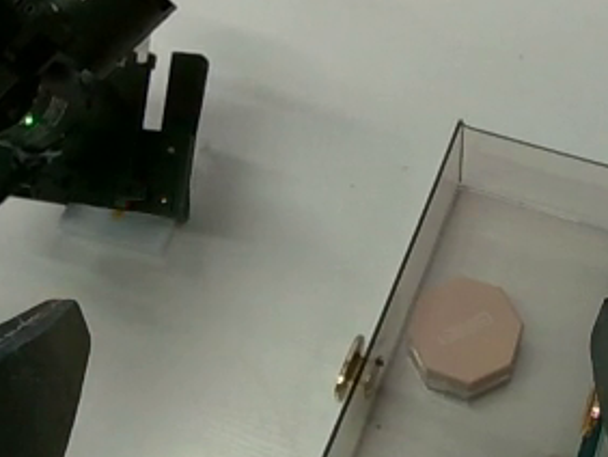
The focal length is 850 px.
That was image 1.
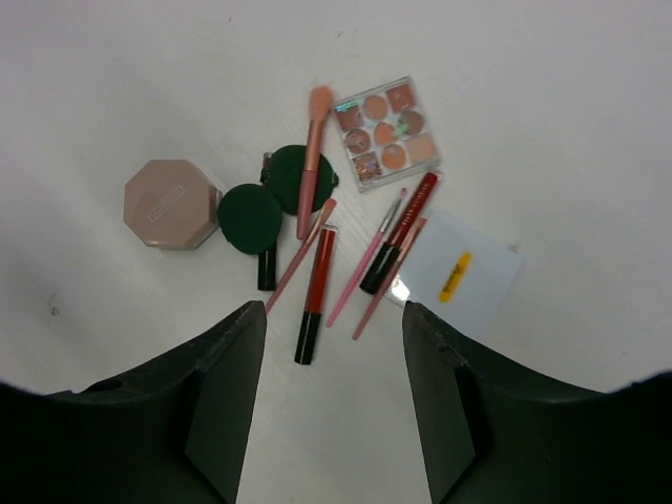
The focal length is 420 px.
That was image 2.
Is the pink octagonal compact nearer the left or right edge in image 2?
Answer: Left
